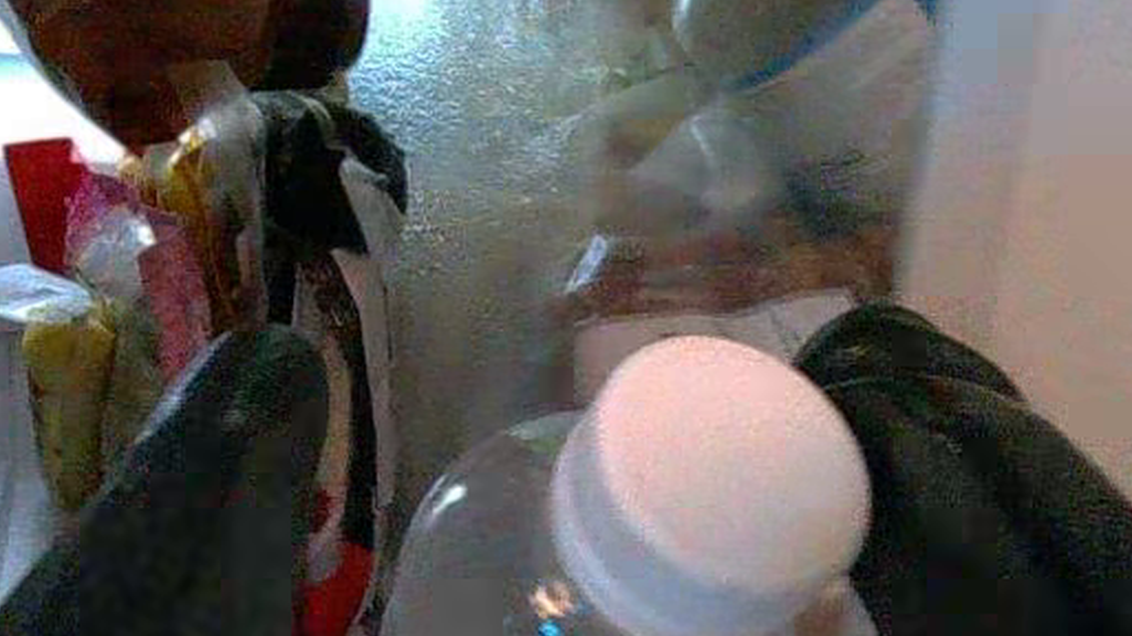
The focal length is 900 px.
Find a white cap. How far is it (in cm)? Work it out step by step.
Position in the image: (713, 493)
Edge pixels: (583, 595), (822, 393)
Apparent size = √((822 − 583)² + (595 − 393)²) = 313 px
Real size ≈ 2.9 cm
Distance from the camera = focal length × real size ÷ apparent size = 900 × 2.9 ÷ 313 = 8.3 cm
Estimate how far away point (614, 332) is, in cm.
24.3
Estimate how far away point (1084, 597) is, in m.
0.062
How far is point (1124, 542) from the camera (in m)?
0.063
